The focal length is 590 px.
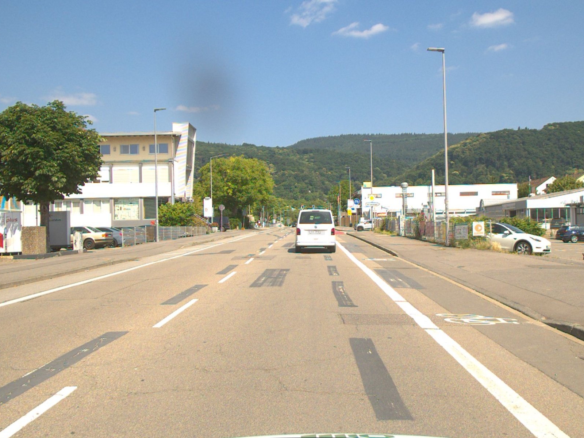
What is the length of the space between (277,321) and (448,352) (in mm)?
2817

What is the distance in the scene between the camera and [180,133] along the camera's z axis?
72.1 m

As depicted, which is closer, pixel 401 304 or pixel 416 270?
pixel 401 304

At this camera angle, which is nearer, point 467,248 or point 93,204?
point 467,248

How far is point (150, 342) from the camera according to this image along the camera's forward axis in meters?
7.45

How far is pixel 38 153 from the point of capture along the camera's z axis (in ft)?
83.5

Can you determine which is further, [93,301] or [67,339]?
[93,301]

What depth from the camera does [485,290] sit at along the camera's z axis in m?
12.7

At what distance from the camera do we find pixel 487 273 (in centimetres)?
1565

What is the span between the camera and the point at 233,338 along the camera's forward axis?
7590 millimetres

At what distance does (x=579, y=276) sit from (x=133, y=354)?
11.0 m

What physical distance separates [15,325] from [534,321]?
806 centimetres

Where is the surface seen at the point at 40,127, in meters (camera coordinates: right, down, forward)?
(-10.98, -3.80, 26.22)

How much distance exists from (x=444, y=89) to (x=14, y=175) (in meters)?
19.7

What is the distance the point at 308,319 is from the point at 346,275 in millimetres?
7300

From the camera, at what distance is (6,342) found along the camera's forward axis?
784cm

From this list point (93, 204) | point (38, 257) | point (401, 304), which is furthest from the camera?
point (93, 204)

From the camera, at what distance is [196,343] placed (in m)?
7.42

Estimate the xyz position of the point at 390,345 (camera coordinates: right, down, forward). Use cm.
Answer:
(122, 148, 723)

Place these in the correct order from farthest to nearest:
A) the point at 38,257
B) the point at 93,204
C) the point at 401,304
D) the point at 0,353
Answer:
the point at 93,204, the point at 38,257, the point at 401,304, the point at 0,353

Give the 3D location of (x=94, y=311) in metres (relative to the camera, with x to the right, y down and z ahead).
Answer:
(-3.41, 1.53, 10.35)

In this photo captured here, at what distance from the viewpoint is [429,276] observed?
636 inches

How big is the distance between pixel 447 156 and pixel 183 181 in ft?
162
